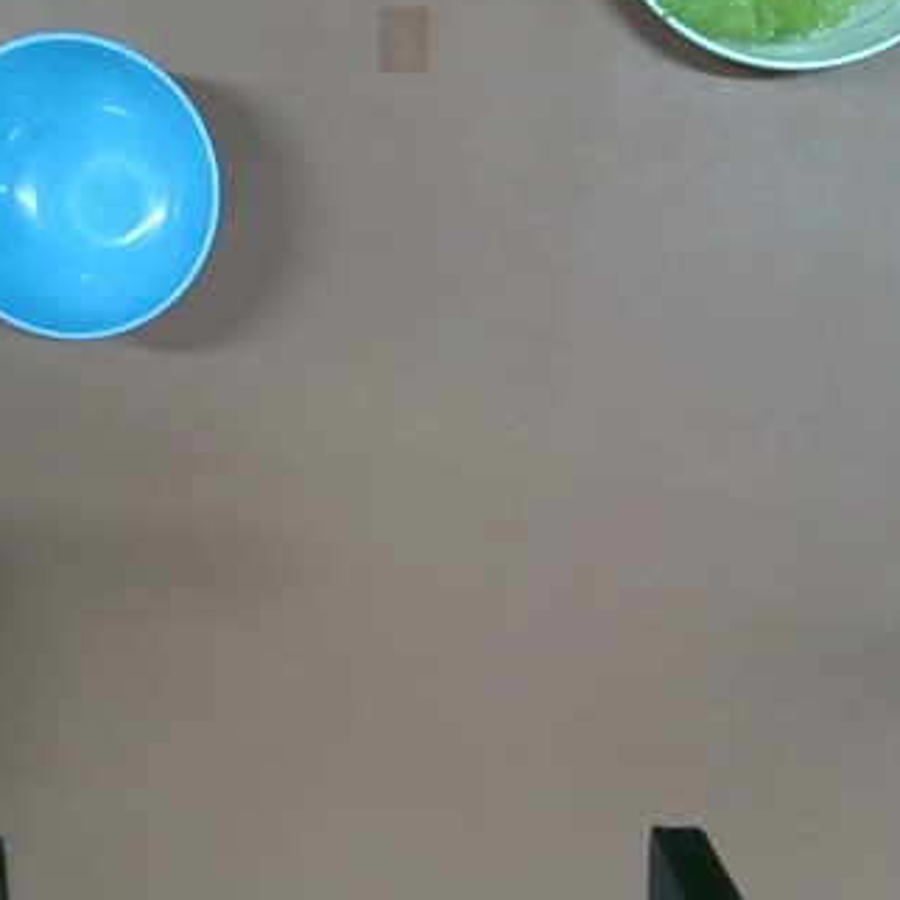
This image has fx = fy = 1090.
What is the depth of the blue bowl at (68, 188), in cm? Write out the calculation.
True size: about 13.5 cm
Edges: (69, 34), (69, 339)
Size in the image = 339 - 34 = 305 px
Distance = focal length * true size / size in the image = 1090 * 13.5 / 305 = 48.2 cm
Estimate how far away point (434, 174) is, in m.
0.535
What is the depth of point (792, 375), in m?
0.553
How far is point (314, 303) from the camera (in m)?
0.547
